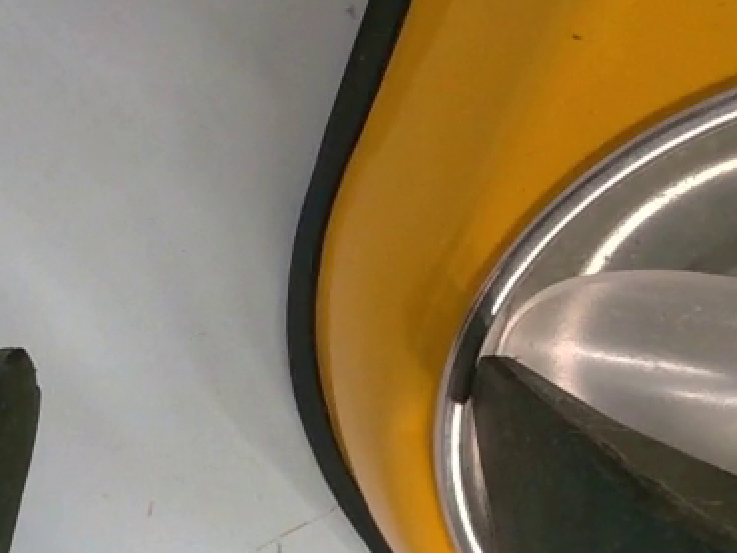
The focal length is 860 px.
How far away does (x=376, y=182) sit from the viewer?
16.1 cm

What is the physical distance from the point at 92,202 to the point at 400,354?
0.287 ft

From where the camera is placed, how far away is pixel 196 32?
181 mm

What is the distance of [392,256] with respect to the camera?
0.160 m

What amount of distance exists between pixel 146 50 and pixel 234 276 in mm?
56

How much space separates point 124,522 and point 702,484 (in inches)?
7.25

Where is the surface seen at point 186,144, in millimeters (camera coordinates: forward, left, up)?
(192, 42, 30)

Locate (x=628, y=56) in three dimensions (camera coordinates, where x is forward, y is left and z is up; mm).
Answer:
(135, -39, 33)

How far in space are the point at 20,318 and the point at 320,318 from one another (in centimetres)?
8.6

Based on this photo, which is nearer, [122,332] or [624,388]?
[624,388]

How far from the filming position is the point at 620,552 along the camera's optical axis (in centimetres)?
9.2

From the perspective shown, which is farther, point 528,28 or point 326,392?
point 326,392

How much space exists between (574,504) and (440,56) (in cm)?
7.7

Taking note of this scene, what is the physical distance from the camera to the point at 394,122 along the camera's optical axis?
15.7 cm

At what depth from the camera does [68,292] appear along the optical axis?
0.211 m

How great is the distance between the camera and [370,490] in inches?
7.01

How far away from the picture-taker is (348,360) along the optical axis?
0.571 feet

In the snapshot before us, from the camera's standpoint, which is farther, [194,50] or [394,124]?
[194,50]

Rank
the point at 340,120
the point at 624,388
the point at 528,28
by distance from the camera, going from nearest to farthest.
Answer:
the point at 528,28
the point at 624,388
the point at 340,120

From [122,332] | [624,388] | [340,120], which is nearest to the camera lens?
[624,388]

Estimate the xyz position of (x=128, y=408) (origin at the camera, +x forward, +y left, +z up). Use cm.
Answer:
(22.2, 6.4, -3.5)

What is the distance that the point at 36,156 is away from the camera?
0.198 metres

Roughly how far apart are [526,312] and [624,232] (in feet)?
0.069
